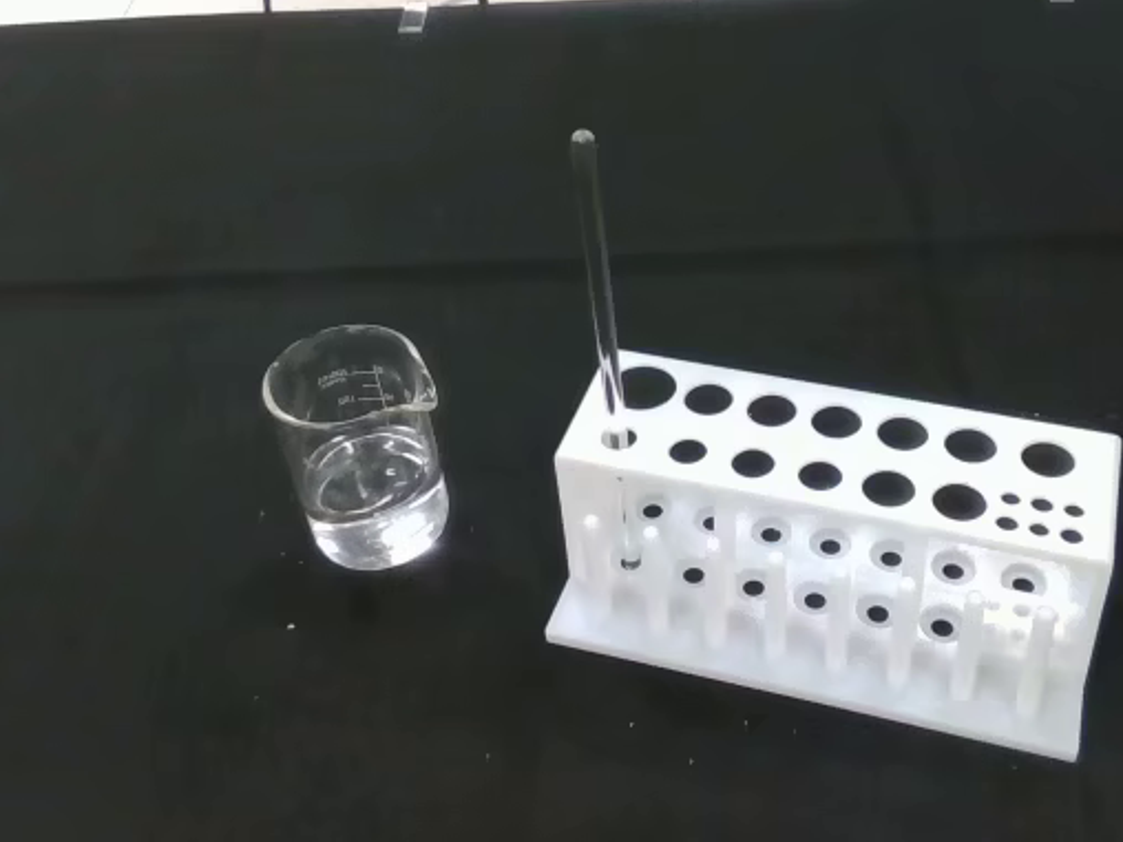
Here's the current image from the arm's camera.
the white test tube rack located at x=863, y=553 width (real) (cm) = 13.1
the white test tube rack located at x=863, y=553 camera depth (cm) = 55.4
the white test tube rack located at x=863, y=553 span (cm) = 22.6
